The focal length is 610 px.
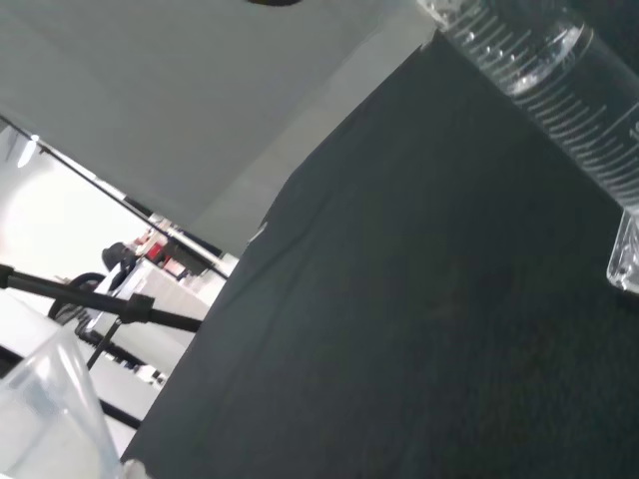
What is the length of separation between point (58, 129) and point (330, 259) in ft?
6.190

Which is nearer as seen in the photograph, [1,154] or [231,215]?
[231,215]

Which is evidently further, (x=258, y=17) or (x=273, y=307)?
(x=258, y=17)

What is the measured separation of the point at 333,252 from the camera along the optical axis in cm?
48.7

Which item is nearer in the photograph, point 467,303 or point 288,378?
point 467,303

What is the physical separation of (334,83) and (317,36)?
0.466ft

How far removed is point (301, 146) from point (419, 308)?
165.9 cm

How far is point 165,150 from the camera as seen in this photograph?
2052 millimetres

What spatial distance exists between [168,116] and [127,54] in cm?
21.8

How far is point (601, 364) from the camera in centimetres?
18.1

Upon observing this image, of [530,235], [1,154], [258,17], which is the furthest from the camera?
[1,154]

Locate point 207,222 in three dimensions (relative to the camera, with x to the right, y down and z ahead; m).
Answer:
(-0.425, -0.070, 2.254)

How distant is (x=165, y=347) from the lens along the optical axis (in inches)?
109.84

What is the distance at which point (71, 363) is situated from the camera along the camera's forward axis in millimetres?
159

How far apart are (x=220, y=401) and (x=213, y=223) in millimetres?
1816

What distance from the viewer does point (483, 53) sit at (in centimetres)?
16.0

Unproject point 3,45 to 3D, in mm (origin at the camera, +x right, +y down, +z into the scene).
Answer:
(-994, -612, 1919)

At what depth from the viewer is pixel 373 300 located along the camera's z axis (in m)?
0.353

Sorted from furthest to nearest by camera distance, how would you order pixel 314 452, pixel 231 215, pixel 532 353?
pixel 231 215
pixel 314 452
pixel 532 353

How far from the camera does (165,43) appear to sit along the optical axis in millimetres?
1782

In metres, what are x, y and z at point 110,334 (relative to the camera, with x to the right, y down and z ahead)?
(-0.271, 0.121, 0.786)

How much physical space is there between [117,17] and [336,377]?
170.7 centimetres

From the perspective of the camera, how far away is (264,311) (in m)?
0.547
